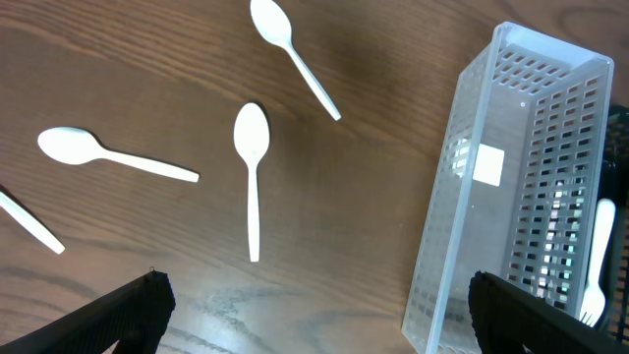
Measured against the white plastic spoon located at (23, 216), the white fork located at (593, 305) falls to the right in the image.
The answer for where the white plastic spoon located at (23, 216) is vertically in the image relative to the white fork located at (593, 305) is up.
